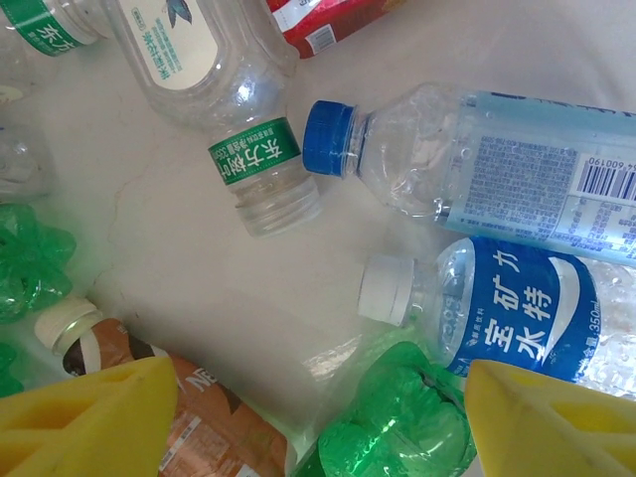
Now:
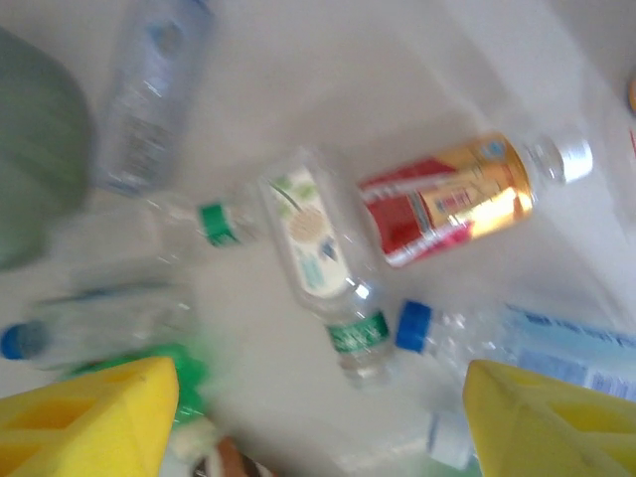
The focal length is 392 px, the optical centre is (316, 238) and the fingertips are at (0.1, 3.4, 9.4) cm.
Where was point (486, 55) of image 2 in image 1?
out of view
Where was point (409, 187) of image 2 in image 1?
out of view
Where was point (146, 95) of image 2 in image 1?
out of view
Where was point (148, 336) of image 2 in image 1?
out of view
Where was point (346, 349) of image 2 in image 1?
[234, 176]
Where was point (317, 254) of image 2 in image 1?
[163, 16]
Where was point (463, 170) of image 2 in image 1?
out of view
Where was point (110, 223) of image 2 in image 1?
out of view
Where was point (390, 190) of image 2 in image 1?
out of view
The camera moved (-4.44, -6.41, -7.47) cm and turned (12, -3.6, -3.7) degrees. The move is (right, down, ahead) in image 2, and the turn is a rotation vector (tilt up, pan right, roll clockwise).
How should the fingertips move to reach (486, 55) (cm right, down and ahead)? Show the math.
Match in image 1: out of view, so can't triangulate
Depth by eye ≈ 27.2 cm
Right of the camera ≈ 12.0 cm
Down from the camera ≈ -12.9 cm
Offset = (right, down, depth) − fingertips = (12.0, -12.9, 27.2) − (0.1, 3.4, 9.4) = (11.9, -16.3, 17.8) cm
If I closed now, would that point be between the fingertips? no
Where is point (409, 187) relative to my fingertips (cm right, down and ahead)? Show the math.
Match in image 1: out of view, so can't triangulate
Depth by eye ≈ 22.8 cm
Right of the camera = (x − centre x) × depth / focal length = (409 − 316) × 22.8 / 392 = 5.4 cm
Down from the camera = (y − centre y) × depth / focal length = (187 − 238) × 22.8 / 392 = -3.0 cm
Offset = (right, down, depth) − fingertips = (5.4, -3.0, 22.8) − (0.1, 3.4, 9.4) = (5.3, -6.4, 13.4) cm
If I closed now, would that point be between the fingertips? no
